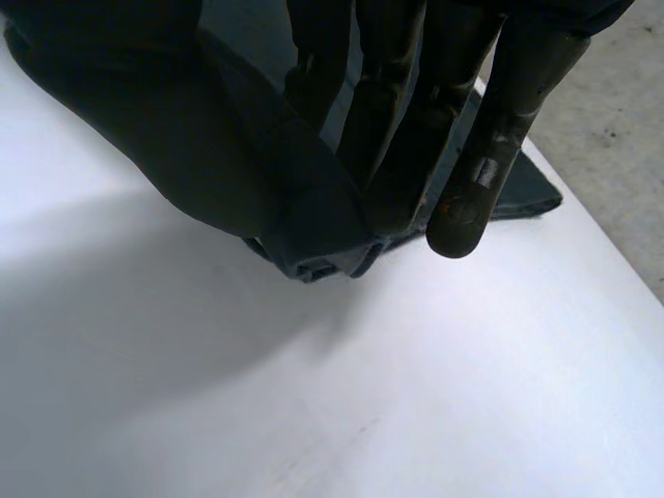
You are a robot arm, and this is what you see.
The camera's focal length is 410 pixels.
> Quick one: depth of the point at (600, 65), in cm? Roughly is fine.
50 centimeters
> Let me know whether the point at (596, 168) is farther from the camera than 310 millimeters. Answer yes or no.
yes
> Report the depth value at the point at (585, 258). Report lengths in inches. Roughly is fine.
18 inches
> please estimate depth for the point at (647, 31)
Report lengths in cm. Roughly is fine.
47 centimeters
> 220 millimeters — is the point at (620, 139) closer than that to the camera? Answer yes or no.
no
